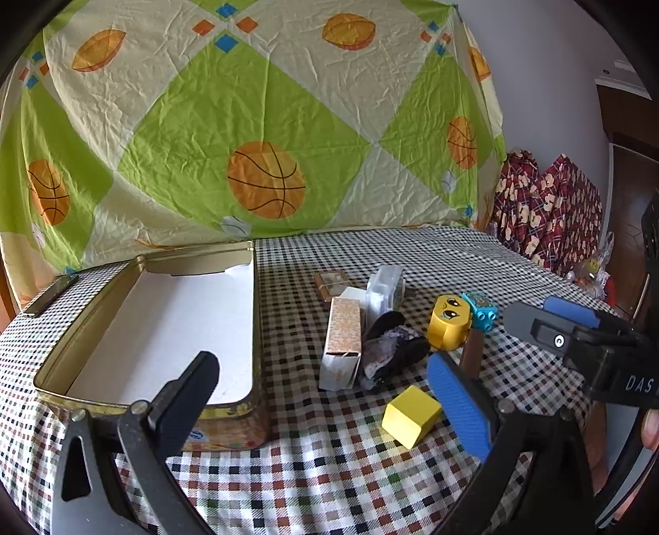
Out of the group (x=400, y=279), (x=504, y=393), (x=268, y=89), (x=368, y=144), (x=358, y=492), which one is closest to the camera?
(x=358, y=492)

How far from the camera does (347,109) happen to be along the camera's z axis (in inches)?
17.26

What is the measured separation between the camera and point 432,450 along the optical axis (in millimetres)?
127

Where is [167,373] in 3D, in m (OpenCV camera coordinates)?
(-0.135, 0.079, 0.178)

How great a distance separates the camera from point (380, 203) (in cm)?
55.8

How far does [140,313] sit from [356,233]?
465mm

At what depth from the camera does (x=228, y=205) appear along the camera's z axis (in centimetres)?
45.0

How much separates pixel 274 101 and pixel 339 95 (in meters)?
0.139

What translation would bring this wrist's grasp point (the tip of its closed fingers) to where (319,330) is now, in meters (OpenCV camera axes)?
(-0.003, 0.015, 0.122)

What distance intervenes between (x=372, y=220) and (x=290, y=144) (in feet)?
0.849

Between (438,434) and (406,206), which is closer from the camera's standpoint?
(438,434)

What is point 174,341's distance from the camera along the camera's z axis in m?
0.217

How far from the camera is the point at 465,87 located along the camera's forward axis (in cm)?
48.6

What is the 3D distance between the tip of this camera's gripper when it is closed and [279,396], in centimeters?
7.8

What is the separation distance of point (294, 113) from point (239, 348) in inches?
17.15

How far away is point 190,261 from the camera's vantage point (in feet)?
1.140

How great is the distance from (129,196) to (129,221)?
0.169 ft

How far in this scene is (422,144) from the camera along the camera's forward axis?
20.70 inches

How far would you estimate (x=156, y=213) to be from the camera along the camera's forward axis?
0.416 metres

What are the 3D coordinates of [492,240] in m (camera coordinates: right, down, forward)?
(0.465, -0.111, 0.568)

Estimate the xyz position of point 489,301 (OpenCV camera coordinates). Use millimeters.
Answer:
(191, 23, 242)

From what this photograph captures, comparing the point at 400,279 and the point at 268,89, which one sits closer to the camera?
the point at 400,279

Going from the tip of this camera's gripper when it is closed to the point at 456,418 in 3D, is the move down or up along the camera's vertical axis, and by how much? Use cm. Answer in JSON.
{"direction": "down", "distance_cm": 1.7}

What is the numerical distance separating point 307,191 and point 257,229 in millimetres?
129

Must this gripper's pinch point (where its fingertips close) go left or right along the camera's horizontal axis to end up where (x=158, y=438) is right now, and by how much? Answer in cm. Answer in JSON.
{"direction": "left", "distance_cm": 5.0}

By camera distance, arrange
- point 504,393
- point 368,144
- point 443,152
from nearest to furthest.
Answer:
point 504,393, point 368,144, point 443,152

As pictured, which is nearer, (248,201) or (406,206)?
(248,201)
